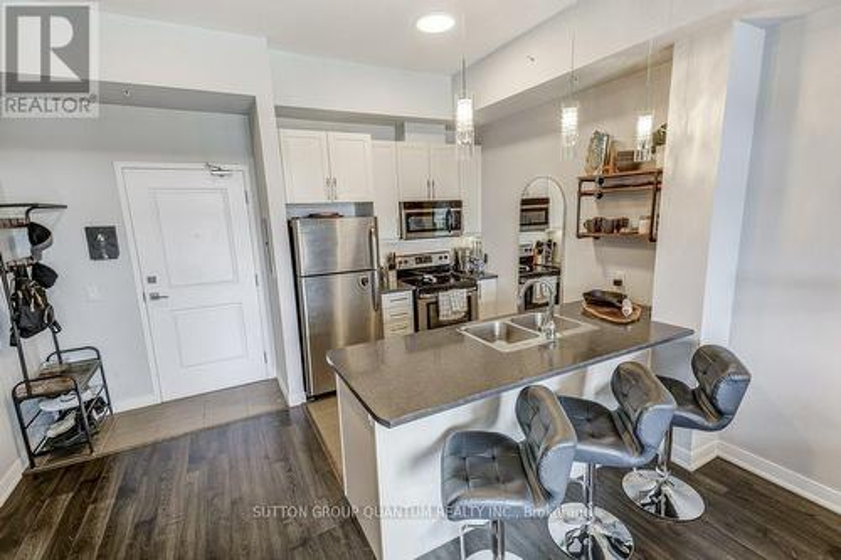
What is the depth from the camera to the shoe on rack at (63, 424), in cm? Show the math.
Edge pixels: (46, 435), (76, 415)
True size across the view ~ 27.5 cm
Size in the image = sqrt((76 - 46)**2 + (435 - 415)**2) = 36 px
Focal length ~ 380 px
Distance = focal length * true size / size in the image = 380 * 27.5 / 36 = 290.3 cm
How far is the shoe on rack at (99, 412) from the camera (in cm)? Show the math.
Edge pixels: (98, 396), (98, 424)
True size across the view ~ 23.4 cm
Size in the image = 424 - 396 = 28 px
Distance = focal length * true size / size in the image = 380 * 23.4 / 28 = 317.6 cm
